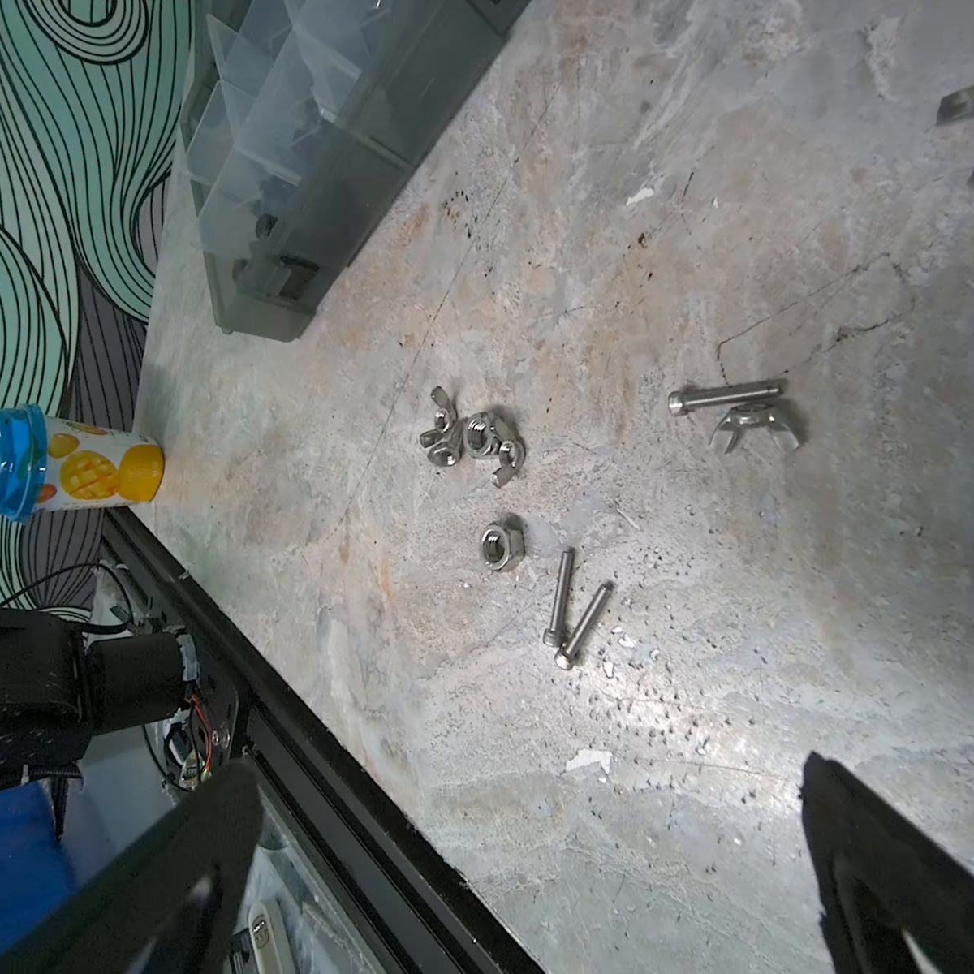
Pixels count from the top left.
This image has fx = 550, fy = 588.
Prompt: Does reaching the long screw at <602, 593> mean moving the hand left or right?
Response: I'd say right.

Prompt: Quick one: fingertip distance to the silver nut at <499, 539>?
Response: The gap is 6 inches.

Prompt: Along the gripper's pointing direction, how far is the fingertip plane from the long screw at <602, 593>?
Response: About 4 inches.

